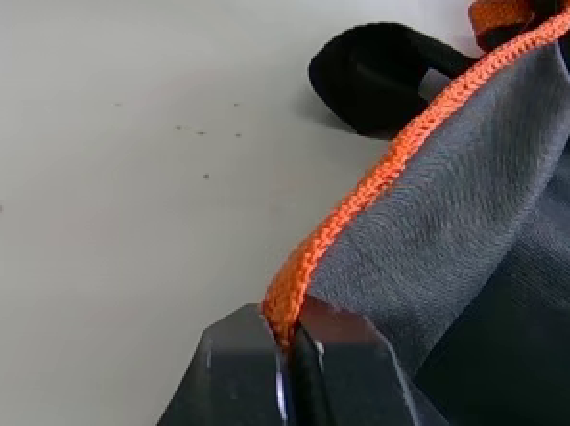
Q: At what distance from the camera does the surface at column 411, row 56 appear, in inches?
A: 6.2 inches
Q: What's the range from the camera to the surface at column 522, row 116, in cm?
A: 15.3 centimetres
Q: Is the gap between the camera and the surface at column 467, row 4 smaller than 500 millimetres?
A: Yes
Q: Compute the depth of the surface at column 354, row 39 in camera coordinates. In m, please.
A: 0.156 metres
